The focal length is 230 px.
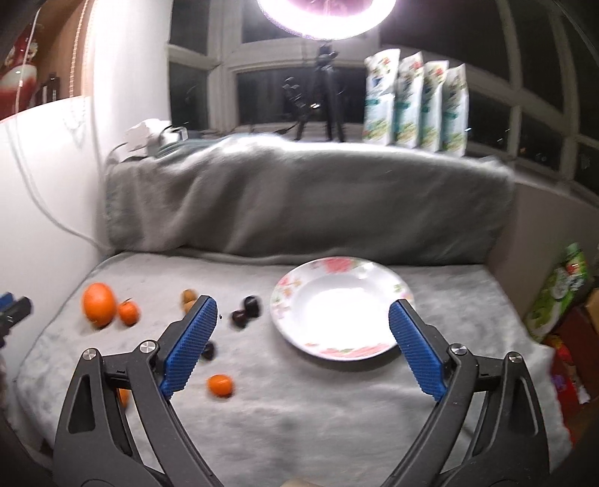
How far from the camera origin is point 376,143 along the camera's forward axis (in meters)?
0.456

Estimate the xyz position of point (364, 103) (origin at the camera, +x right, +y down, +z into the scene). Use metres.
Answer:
(0.296, -0.618, 0.921)

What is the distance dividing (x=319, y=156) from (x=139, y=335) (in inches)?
14.51

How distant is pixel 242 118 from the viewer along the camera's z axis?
41.03 inches

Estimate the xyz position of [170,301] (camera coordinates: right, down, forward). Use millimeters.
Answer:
(-205, 102, 312)

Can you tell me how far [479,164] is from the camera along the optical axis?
301 millimetres

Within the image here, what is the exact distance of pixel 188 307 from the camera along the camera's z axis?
11.05 inches

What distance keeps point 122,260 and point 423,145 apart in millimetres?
728

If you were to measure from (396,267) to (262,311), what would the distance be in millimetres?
237

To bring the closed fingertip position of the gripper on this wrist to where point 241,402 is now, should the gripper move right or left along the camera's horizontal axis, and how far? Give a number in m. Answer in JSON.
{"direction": "left", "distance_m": 0.062}

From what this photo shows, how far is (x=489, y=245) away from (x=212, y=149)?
0.532 meters

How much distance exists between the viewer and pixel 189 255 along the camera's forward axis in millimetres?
416

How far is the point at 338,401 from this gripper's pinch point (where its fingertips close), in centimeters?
14.5

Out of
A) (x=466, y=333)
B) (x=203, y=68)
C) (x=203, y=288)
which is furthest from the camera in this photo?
(x=203, y=68)

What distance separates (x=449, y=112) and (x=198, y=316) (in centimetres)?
59.1

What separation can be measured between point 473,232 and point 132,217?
66.7 centimetres

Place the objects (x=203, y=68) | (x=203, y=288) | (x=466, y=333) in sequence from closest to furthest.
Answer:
(x=466, y=333) → (x=203, y=288) → (x=203, y=68)

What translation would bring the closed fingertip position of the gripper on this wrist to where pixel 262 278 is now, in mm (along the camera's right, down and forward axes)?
(-62, 30, 235)

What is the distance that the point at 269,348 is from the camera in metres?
0.250

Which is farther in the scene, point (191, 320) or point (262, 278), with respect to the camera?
point (262, 278)

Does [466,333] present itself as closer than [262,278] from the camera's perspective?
Yes

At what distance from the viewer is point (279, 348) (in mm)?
251

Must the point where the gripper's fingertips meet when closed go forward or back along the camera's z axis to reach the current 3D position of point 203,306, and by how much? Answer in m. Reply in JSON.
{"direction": "back", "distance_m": 0.032}

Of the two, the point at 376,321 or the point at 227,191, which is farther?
the point at 227,191

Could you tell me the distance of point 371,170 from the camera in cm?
31.4

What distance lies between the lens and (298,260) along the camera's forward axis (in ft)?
1.309

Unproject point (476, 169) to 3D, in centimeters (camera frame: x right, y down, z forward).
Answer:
(29.0, -11.1, 28.8)
